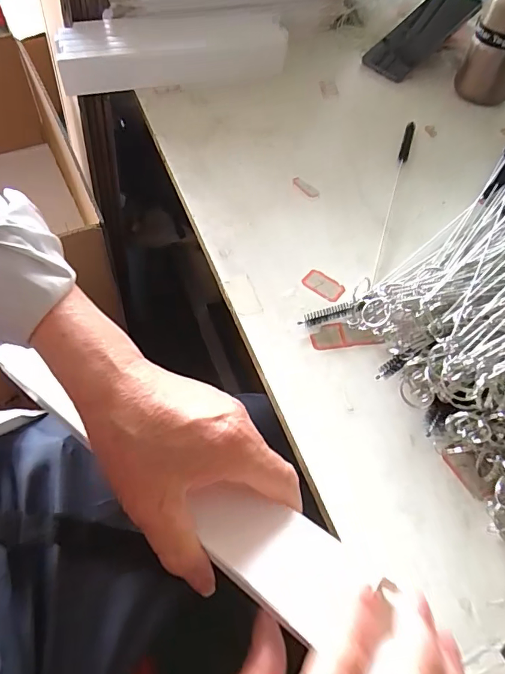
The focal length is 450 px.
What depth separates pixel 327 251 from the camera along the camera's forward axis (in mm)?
433

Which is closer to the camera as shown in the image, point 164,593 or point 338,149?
point 164,593

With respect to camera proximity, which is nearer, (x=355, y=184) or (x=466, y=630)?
(x=466, y=630)

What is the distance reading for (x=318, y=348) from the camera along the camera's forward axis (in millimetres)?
378

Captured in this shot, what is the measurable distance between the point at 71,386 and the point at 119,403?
0.098 feet

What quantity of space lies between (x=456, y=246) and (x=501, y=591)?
0.254 meters

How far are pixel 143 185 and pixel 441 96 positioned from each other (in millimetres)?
714

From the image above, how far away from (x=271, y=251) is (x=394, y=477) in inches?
8.49

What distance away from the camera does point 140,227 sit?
1072 millimetres

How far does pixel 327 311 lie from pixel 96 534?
27.2cm

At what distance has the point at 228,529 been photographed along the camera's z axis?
10.64 inches

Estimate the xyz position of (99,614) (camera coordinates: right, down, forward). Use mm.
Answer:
(-122, 214, 390)

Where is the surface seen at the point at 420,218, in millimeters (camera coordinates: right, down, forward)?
(173, -126, 464)

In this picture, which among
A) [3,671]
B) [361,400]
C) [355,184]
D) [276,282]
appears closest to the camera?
[3,671]

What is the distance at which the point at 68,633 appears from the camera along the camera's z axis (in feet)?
1.219

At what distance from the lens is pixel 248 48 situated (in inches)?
22.30

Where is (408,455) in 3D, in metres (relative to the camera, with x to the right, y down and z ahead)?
(0.108, 0.079, 0.344)

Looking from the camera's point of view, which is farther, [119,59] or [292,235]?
[119,59]

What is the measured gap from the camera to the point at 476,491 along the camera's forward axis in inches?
13.11

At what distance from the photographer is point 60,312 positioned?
0.259 meters

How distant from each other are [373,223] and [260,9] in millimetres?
406

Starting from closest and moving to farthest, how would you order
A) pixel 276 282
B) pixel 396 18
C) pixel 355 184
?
pixel 276 282, pixel 355 184, pixel 396 18

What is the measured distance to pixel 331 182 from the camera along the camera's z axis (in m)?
0.489
